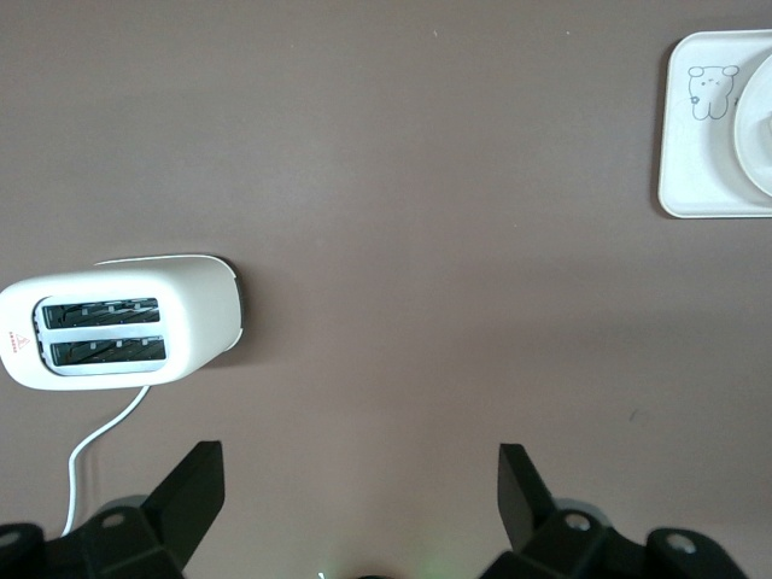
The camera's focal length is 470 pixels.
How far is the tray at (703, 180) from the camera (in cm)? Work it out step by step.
Physical span ≈ 22.4 cm
Opposite edges: (715, 31), (715, 217)
Span in pixels = 217 − 31 = 186 px
Depth = focal length × physical span / span in pixels = 470 × 22.4 / 186 = 56.6 cm
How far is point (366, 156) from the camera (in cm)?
61.0
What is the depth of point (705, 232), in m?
0.607
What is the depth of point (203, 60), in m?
0.599
